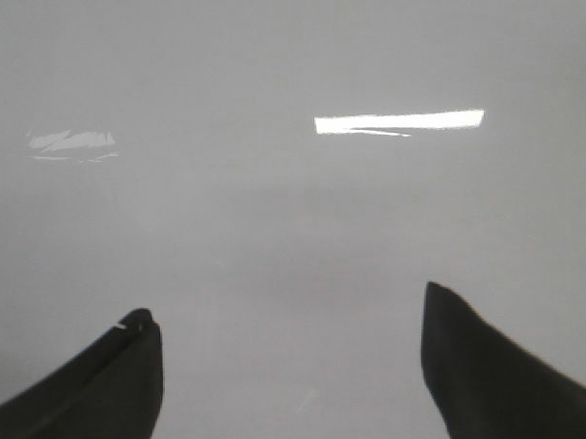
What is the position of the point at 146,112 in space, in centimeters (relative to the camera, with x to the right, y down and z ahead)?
(-12.5, -9.2, 40.6)

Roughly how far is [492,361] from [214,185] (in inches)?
13.41

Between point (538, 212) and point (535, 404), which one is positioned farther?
point (538, 212)

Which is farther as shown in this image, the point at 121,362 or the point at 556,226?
the point at 556,226

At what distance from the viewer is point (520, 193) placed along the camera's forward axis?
37.4cm

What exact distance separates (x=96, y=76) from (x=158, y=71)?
0.056 meters

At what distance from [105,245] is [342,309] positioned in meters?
0.218

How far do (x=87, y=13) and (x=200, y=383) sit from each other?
1.109 ft

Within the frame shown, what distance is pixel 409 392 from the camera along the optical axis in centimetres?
41.0

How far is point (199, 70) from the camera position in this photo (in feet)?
1.297

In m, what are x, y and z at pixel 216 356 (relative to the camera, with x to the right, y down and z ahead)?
(-0.069, 0.123, 0.427)

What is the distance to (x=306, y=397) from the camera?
1.386ft

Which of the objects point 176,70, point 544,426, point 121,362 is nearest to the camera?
point 544,426

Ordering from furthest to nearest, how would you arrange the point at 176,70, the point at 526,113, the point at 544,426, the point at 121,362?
1. the point at 176,70
2. the point at 526,113
3. the point at 121,362
4. the point at 544,426

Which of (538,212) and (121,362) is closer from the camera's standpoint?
(121,362)

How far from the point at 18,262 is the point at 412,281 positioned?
0.355 m

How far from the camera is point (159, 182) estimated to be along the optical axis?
0.412 metres

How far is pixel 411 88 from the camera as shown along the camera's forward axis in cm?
37.4

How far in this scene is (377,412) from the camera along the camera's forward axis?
0.417m

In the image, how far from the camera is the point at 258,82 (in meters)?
0.390

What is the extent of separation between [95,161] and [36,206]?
0.072m

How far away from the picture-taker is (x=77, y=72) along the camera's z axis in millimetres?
409

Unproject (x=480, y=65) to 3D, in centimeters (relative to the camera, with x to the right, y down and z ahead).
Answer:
(14.3, -11.7, 36.5)
